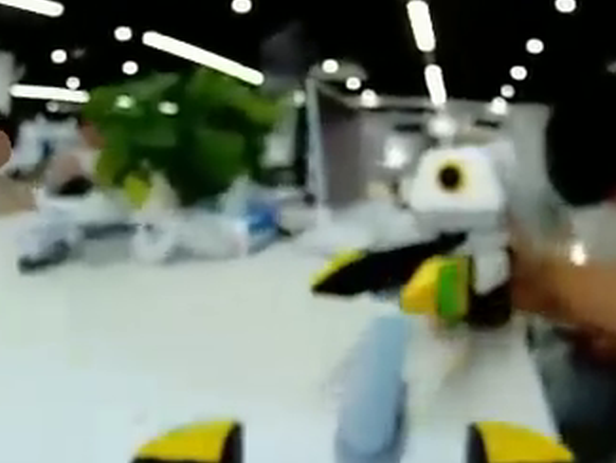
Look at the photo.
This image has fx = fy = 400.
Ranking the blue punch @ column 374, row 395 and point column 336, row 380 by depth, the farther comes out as point column 336, row 380.
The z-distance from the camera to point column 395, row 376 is 0.155 metres.
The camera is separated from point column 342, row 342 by 0.282 metres.
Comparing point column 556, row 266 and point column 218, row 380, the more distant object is point column 556, row 266.
